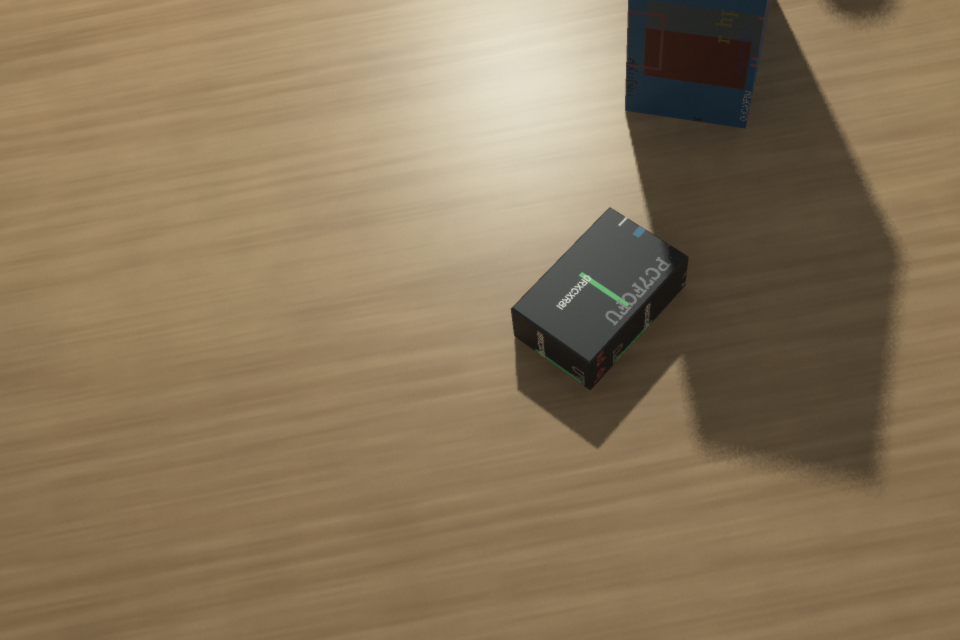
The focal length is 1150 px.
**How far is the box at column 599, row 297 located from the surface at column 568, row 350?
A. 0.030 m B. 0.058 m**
A. 0.030 m

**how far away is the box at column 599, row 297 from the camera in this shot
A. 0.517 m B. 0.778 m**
A. 0.517 m

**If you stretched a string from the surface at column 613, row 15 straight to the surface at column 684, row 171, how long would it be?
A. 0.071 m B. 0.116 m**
B. 0.116 m

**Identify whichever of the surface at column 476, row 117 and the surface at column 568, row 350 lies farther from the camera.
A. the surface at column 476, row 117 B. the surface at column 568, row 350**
A. the surface at column 476, row 117

